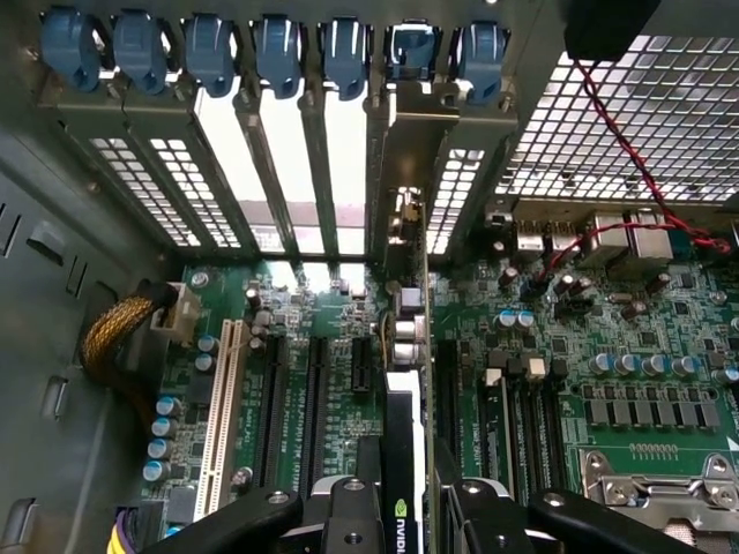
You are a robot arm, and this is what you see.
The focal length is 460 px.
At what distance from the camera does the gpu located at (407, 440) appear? 12.9 cm
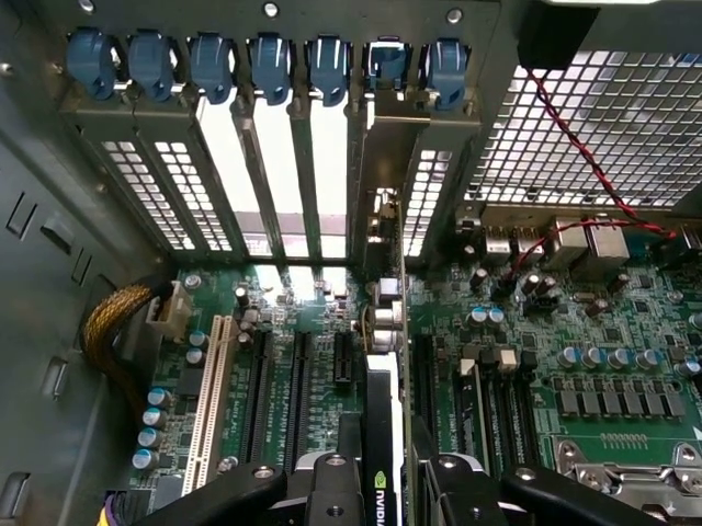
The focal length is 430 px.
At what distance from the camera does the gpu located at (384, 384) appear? 14.8 cm
